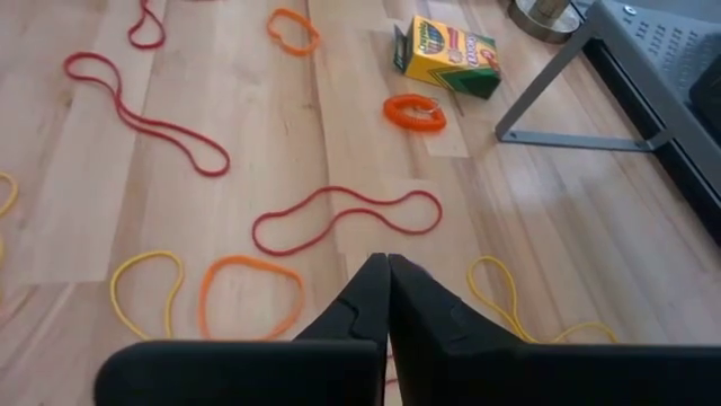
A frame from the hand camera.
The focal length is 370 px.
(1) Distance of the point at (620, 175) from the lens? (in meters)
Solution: 0.380 m
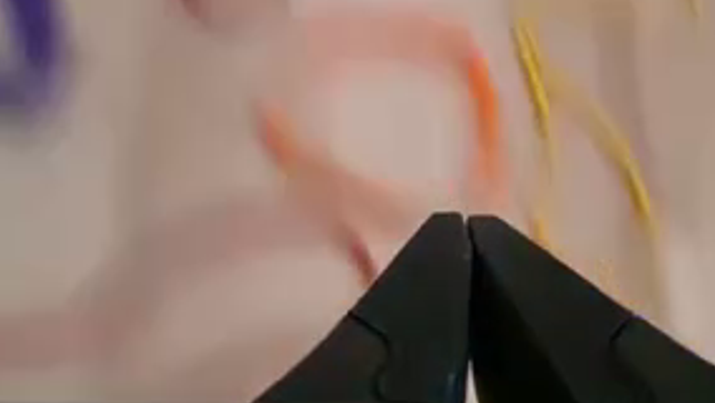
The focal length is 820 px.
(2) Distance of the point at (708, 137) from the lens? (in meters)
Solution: 0.240 m
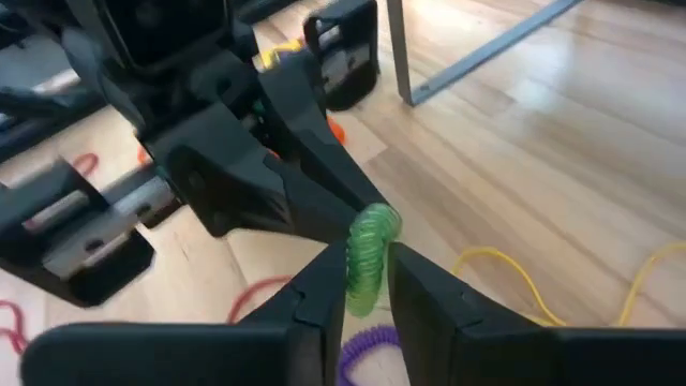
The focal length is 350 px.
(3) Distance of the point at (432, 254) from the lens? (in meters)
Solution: 0.199 m
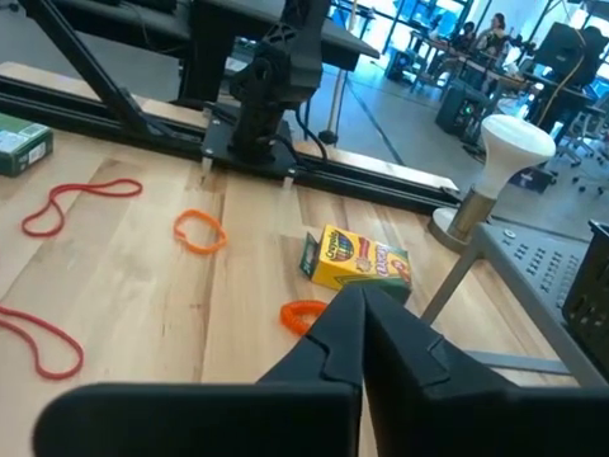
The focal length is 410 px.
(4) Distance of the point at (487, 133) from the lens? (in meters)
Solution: 0.491 m
